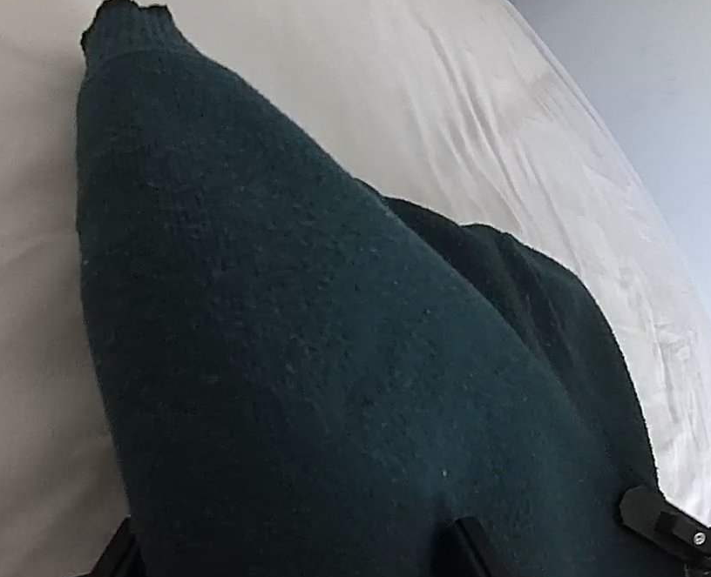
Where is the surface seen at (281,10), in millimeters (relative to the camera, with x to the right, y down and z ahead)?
(-48, -206, 350)

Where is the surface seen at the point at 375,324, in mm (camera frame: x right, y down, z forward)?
(4, 8, 120)

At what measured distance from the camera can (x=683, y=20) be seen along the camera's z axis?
138.6 cm

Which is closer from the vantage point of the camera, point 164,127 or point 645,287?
point 164,127

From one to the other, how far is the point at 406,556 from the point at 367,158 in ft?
0.736

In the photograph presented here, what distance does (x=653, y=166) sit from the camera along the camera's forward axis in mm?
1472

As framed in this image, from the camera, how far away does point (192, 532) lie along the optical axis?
0.083m

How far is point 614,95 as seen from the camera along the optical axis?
62.69 inches

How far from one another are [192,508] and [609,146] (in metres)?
0.914

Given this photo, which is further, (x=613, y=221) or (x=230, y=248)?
(x=613, y=221)

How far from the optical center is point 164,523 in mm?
84

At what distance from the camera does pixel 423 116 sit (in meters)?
0.369

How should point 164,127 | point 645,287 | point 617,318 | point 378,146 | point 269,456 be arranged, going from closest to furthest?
point 269,456
point 164,127
point 378,146
point 617,318
point 645,287

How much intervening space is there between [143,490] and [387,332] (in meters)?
0.063

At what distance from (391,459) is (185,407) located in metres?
0.043

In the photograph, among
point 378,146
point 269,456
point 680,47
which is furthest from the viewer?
point 680,47

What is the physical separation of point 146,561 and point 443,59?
51.9 centimetres

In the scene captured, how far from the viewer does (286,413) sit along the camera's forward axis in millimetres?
95

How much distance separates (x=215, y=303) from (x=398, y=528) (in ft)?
0.188

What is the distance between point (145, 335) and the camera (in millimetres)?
97

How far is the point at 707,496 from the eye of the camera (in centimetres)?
38.3

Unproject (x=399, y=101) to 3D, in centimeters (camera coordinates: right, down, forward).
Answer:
(3.3, -13.3, 36.2)

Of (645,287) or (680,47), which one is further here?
(680,47)
